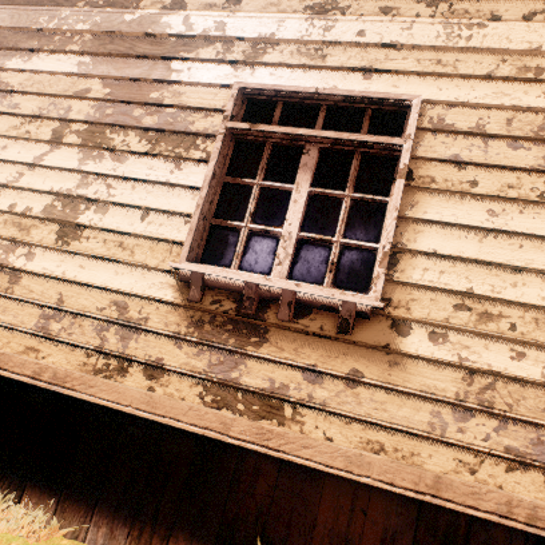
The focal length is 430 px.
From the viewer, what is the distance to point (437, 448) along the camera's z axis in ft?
7.52

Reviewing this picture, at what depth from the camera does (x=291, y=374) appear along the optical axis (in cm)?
266

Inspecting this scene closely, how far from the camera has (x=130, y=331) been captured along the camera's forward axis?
3.10 metres

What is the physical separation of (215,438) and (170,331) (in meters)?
0.77

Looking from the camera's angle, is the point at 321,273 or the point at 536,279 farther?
the point at 321,273

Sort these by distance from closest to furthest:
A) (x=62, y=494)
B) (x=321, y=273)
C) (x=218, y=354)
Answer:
(x=218, y=354) < (x=62, y=494) < (x=321, y=273)

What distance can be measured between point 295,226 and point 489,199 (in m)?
1.27

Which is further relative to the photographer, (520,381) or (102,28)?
(102,28)

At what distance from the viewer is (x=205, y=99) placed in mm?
3411

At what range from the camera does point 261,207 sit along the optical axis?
433 inches

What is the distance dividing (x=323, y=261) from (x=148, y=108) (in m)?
10.1

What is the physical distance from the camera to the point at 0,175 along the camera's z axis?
3840 millimetres

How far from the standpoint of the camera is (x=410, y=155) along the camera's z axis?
9.08ft

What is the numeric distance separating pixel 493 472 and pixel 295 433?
111cm

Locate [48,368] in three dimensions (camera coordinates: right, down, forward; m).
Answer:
(-1.49, 0.65, 3.09)

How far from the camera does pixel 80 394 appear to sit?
2960mm

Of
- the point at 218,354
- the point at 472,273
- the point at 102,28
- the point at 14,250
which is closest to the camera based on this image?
the point at 472,273

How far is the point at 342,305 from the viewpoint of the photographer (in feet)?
8.50

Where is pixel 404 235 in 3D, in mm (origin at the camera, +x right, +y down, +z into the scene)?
(849, -233, 2651)

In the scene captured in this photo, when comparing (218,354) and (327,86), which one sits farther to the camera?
(327,86)

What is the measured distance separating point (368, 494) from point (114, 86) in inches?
143

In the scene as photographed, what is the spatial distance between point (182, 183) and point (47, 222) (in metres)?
1.16

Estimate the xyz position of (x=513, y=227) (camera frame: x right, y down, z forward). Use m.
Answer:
(1.47, -0.27, 2.44)
